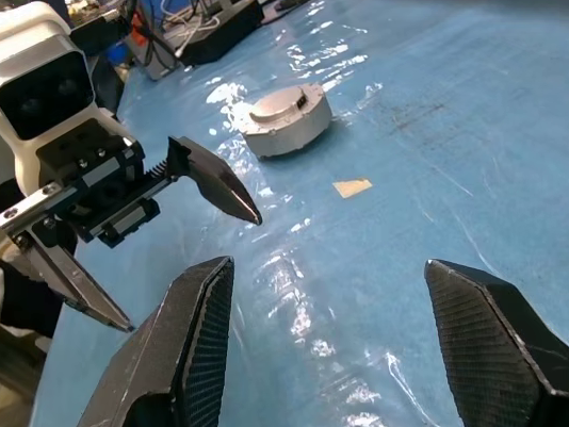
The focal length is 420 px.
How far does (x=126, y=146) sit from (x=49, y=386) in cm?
20.3

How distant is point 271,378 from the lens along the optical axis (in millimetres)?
216

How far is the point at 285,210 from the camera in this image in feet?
1.090

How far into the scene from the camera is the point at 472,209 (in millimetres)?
249

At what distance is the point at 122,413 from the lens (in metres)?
0.058

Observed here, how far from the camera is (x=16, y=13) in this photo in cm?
17.0

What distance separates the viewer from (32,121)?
184 mm

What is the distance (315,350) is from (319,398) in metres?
0.027

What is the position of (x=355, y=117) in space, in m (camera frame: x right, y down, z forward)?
(0.067, -0.090, 0.401)

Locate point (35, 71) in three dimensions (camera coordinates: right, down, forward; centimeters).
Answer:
(-9.9, -5.7, 16.8)

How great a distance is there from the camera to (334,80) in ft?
1.591

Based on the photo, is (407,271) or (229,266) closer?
(229,266)

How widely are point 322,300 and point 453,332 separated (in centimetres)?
15.8

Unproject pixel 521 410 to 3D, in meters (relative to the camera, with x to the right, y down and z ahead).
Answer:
(0.036, 0.030, 0.063)

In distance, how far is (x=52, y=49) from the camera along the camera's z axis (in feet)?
0.559

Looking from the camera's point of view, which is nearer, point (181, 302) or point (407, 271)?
point (181, 302)

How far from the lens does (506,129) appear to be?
0.961ft

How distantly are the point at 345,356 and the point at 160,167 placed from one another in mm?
143

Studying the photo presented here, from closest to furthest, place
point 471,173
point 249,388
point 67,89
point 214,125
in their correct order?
point 67,89 < point 249,388 < point 471,173 < point 214,125

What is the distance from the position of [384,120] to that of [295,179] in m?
0.095

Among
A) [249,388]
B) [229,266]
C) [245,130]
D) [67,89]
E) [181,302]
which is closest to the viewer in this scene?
[181,302]

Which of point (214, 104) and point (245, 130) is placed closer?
point (245, 130)

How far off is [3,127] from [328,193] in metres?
0.213
